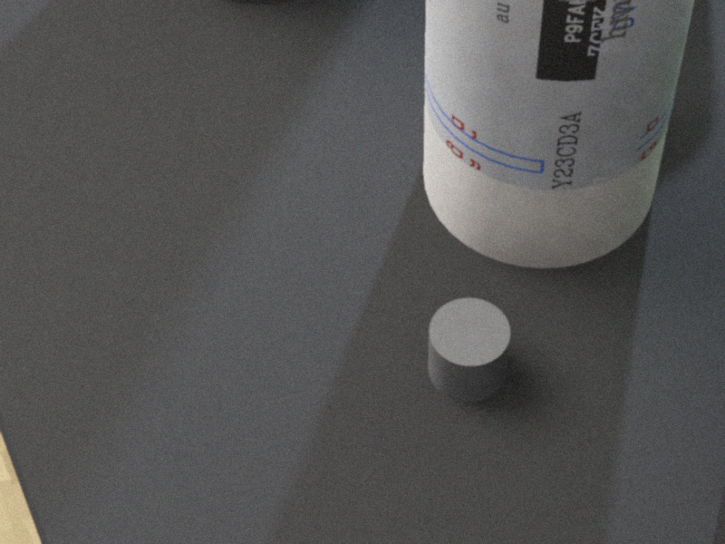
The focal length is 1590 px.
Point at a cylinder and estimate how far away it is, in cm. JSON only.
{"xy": [468, 349], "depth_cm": 46.3}
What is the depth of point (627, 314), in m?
0.493
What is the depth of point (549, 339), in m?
0.488
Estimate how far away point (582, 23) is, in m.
0.413
